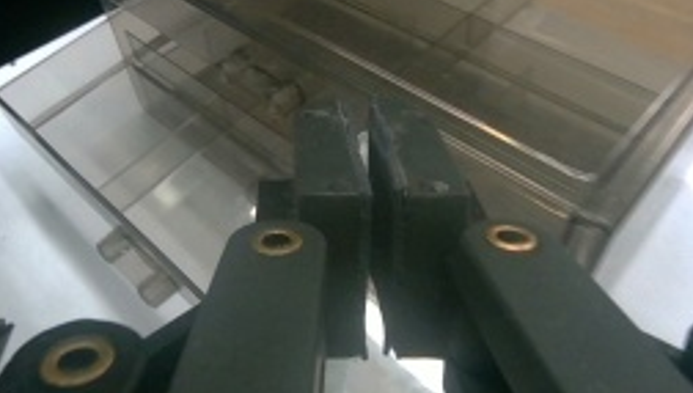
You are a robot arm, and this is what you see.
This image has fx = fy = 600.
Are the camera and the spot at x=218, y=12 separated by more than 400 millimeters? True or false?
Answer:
false
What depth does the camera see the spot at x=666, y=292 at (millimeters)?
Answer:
244 millimeters
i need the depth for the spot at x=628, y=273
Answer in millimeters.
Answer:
249 millimeters
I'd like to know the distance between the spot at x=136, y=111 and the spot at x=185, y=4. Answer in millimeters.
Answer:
117 millimeters
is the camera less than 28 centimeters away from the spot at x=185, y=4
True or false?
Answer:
true
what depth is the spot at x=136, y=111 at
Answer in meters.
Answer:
0.312 meters
